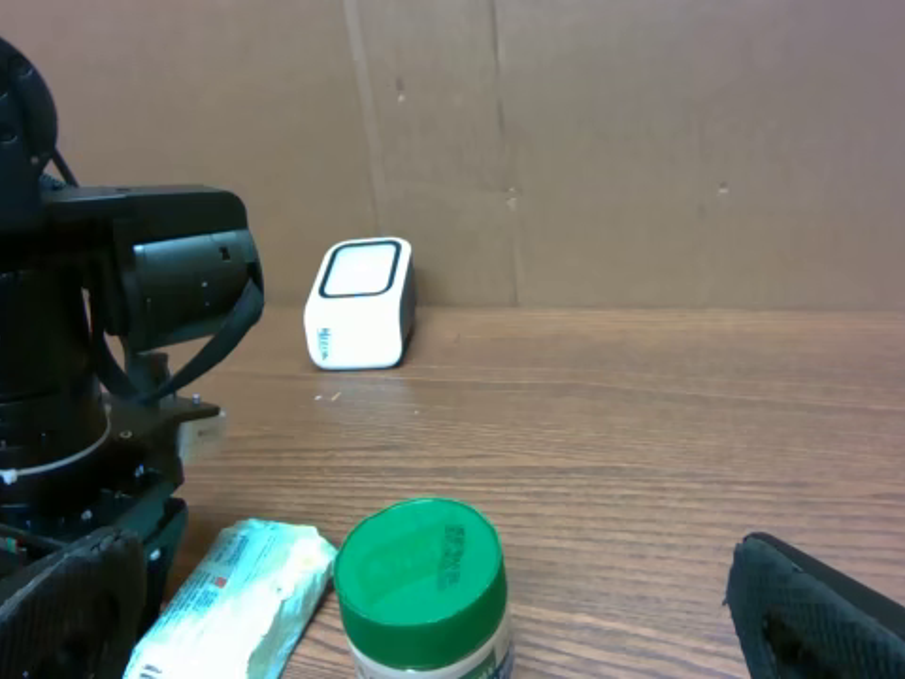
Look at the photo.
<question>For the TCP to reach the green-lidded jar, what translation is needed in the TCP frame (centimeters)? Positive means right and down and forward.</question>
<answer>(-0.7, 10.4, 9.5)</answer>
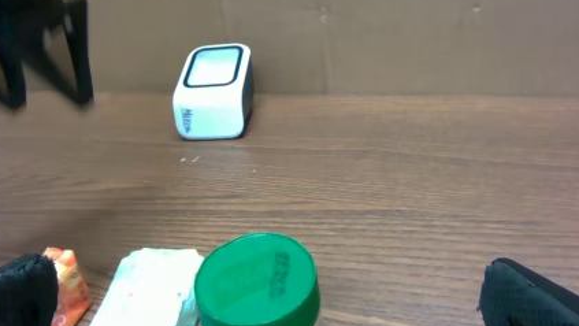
<question>For the TCP to reach the green-lidded jar, what translation is needed in the TCP frame (centimeters)? Positive means right and down and forward.</question>
<answer>(-0.7, 10.3, 9.4)</answer>
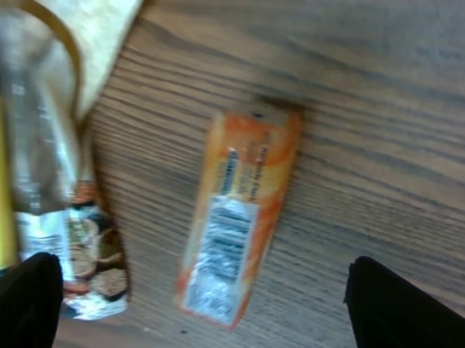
<question>For the TCP to reach the packet seen at (252, 138), what translation is needed in the TCP frame (centimeters)? Positive means right and down and forward.</question>
<answer>(1.4, -1.9, 3.8)</answer>
